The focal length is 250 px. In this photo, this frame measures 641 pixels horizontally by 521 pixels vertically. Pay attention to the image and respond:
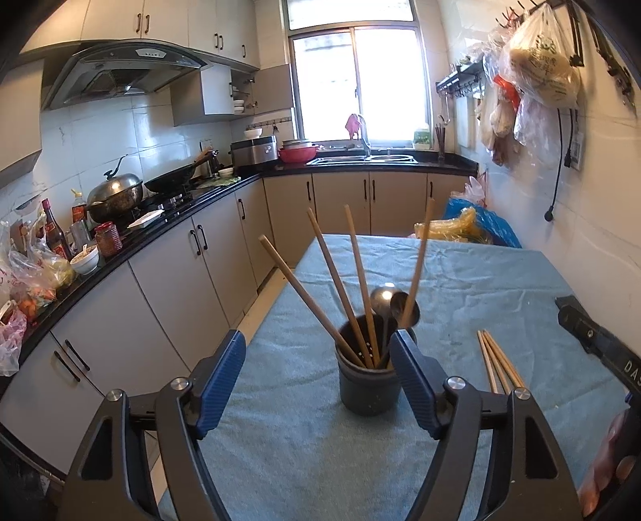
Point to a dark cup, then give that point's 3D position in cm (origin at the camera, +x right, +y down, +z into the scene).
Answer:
[369, 373], at (4.6, 9.5, 20.5)

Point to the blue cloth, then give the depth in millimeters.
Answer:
(461, 289), 439 millimeters

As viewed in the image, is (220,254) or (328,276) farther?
(220,254)

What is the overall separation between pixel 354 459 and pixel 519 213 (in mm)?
1104

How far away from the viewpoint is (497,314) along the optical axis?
36.4 cm

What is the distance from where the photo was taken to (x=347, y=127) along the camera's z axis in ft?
5.17

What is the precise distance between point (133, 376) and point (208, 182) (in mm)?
1242

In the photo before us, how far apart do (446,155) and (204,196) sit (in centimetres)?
177.6

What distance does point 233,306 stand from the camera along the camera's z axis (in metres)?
1.40

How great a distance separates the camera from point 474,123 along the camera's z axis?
1.12 meters

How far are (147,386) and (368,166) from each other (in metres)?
1.65

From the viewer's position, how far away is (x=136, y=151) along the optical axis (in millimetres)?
1063

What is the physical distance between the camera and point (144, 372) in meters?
0.72

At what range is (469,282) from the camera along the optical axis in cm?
45.4

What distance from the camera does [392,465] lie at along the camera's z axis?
193 mm

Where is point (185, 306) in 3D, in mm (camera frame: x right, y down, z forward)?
(-604, 172, 991)

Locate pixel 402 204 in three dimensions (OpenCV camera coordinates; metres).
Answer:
(0.542, -0.414, 1.497)

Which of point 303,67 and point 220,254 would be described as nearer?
point 220,254

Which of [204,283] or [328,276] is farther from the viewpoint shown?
[204,283]
